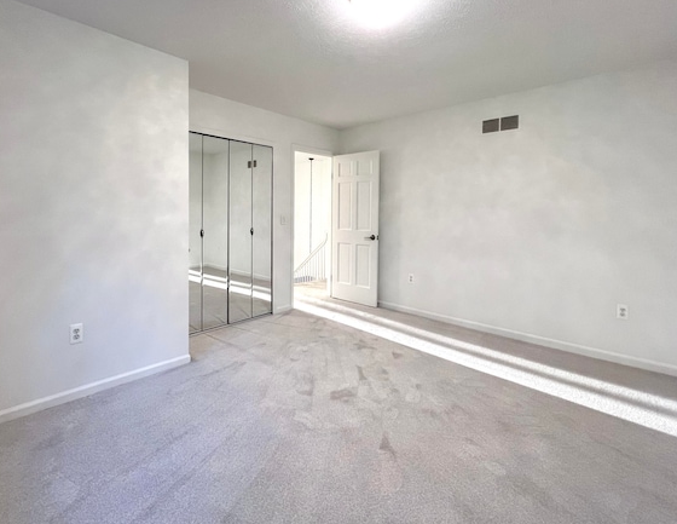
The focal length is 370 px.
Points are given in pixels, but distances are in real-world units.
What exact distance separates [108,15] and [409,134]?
129 inches

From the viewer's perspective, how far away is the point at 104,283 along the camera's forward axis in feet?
8.08

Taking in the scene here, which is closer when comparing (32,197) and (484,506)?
(484,506)

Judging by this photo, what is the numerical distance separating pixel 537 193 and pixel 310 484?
325 cm

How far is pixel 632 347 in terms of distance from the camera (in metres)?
3.24

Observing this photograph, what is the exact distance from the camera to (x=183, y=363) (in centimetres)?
297

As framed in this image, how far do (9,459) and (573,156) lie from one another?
445 cm

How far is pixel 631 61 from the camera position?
2.91 m

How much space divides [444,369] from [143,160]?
9.11 ft

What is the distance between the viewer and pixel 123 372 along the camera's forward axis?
262 centimetres

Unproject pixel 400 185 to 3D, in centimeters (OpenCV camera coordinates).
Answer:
(77, -96, 467)

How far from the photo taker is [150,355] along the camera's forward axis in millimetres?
2777

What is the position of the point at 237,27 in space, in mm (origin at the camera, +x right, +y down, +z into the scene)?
(-654, -1515, 2325)

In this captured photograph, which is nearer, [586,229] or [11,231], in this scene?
[11,231]

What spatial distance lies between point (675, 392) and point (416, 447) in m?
2.09

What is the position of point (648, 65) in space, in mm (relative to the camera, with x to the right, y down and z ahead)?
(2413, -1533, 2985)

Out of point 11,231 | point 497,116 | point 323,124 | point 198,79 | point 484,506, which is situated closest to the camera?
point 484,506

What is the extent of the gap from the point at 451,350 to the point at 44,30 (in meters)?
3.79

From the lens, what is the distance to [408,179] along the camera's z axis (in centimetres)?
460

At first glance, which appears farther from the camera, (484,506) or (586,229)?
(586,229)

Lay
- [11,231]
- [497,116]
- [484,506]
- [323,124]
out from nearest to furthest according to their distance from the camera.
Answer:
[484,506] < [11,231] < [497,116] < [323,124]

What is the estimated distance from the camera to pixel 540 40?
8.40 feet

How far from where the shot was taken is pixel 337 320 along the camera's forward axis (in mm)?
4350
